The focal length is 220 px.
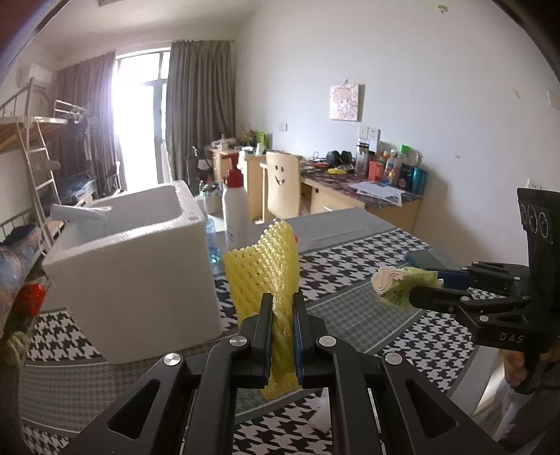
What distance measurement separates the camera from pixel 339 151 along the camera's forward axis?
1.502 metres

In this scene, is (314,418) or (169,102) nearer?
(314,418)

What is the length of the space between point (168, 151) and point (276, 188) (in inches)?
103.93

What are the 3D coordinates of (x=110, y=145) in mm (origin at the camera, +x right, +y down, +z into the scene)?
(-2641, -1515, 2260)

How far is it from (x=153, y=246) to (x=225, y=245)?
28.4cm

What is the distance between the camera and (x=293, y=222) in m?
0.553

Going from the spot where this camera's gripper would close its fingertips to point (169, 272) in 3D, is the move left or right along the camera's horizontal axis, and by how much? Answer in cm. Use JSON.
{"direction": "left", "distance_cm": 9.8}

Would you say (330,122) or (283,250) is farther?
(330,122)

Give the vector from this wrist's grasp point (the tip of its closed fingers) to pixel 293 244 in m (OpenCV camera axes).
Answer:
(0.009, -0.034, 0.023)

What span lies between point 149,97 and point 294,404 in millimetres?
4013

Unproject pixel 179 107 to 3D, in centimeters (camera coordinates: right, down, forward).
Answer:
(-161.8, -215.1, 263.3)

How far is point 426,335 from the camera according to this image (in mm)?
245

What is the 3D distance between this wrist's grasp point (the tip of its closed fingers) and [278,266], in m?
0.022

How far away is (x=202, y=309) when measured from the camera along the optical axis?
20.9 centimetres

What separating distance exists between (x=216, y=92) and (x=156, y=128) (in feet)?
3.813

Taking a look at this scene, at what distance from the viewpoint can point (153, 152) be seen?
9.486 feet

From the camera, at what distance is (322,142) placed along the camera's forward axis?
163.0 centimetres

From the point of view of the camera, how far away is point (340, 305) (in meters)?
0.306

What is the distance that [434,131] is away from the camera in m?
0.831

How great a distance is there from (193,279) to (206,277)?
0.044ft

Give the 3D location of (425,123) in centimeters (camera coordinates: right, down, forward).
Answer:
(79.6, -66.7, 85.7)

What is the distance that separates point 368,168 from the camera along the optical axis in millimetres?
1164

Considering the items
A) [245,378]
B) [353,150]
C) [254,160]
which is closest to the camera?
[245,378]

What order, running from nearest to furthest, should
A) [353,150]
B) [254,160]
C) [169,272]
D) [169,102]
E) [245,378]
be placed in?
1. [245,378]
2. [169,272]
3. [353,150]
4. [254,160]
5. [169,102]

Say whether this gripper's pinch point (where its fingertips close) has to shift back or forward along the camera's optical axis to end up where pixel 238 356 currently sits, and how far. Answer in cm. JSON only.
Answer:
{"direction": "back", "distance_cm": 5.6}

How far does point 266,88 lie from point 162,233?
8.930ft
